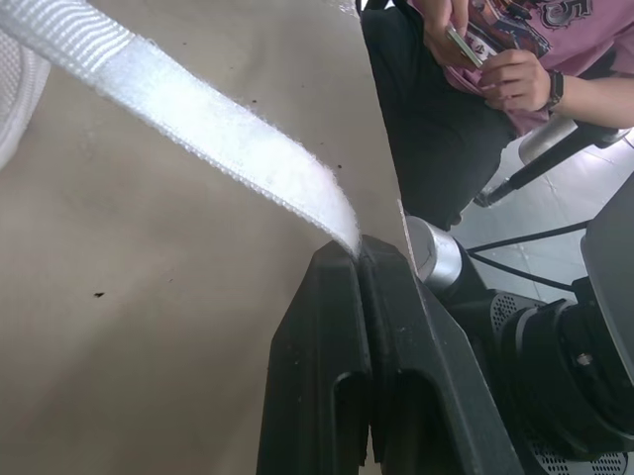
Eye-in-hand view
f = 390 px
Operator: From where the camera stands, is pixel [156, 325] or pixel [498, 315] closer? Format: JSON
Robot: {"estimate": "pixel [156, 325]"}
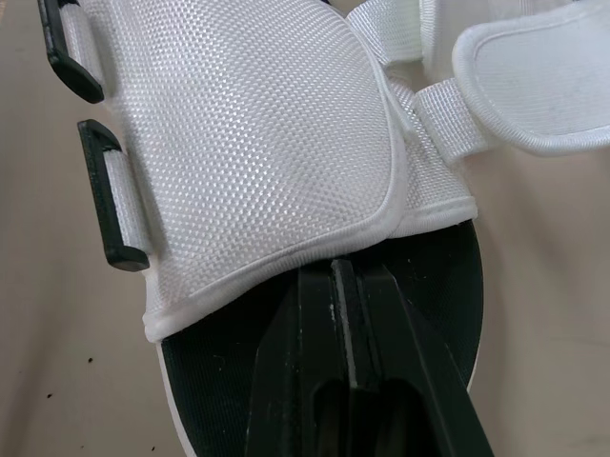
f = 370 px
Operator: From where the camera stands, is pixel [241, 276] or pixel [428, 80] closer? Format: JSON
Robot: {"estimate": "pixel [241, 276]"}
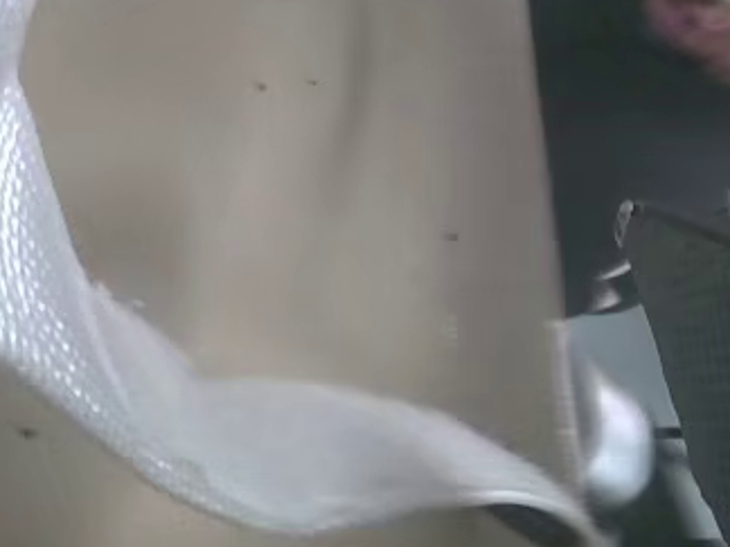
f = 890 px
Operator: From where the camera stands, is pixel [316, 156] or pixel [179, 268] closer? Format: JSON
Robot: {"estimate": "pixel [179, 268]"}
